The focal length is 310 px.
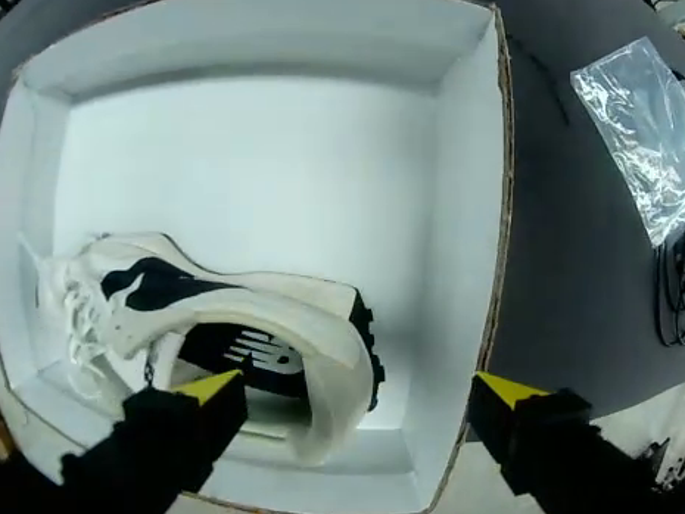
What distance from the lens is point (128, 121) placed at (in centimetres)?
21.2

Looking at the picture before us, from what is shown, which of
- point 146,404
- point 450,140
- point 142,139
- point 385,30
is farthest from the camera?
point 142,139

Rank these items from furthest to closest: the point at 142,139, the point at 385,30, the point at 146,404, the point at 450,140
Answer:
1. the point at 142,139
2. the point at 450,140
3. the point at 385,30
4. the point at 146,404

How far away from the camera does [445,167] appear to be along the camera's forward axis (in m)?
0.200

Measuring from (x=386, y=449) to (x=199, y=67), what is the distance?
34.9 cm

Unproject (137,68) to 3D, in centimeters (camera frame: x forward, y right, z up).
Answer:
(19.0, -18.0, 16.7)

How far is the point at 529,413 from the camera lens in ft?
0.206

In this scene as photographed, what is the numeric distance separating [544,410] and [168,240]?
248mm

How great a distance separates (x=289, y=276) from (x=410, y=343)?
0.337 feet

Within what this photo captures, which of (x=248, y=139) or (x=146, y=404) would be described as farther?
(x=248, y=139)

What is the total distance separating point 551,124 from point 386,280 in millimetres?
207

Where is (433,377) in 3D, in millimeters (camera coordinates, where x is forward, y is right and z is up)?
(184, 59, -78)

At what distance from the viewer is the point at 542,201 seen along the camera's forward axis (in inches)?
8.65

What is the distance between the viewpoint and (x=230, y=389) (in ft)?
0.305

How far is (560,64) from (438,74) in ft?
0.513

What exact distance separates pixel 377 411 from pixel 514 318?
13.8 cm

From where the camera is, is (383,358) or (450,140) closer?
(450,140)

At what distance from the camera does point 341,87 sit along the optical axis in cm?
21.1

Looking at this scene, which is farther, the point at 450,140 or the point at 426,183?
the point at 426,183

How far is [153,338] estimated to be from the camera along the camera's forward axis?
0.139 meters

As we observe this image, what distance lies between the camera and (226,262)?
22.1cm

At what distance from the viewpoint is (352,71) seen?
0.210m

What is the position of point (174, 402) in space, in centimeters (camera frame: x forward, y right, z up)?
(6.8, -4.6, -3.9)
